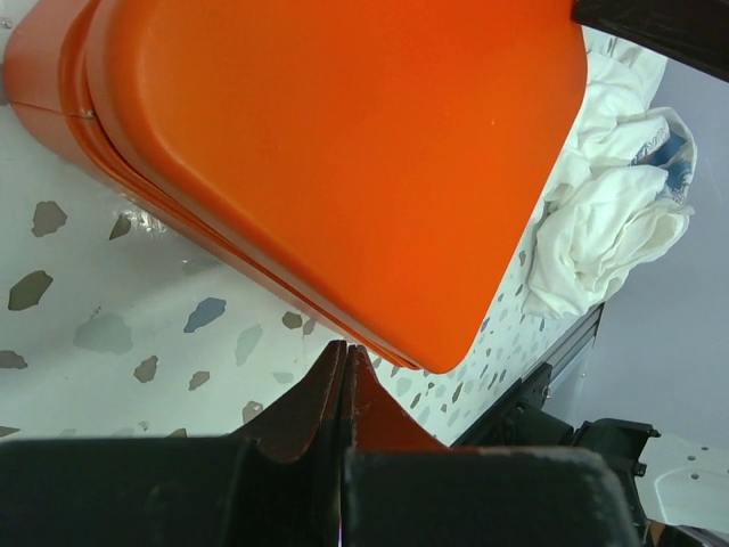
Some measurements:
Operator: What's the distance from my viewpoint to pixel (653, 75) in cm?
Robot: 43.7
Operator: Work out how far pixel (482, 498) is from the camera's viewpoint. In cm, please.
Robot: 3.0
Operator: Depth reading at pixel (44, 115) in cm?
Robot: 10.0
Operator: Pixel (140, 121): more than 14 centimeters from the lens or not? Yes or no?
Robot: No
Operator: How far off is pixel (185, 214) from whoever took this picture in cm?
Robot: 10.8
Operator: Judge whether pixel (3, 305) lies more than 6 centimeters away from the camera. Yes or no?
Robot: Yes
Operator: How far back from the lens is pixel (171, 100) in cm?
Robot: 8.2
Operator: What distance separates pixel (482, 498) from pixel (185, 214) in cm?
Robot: 9.9
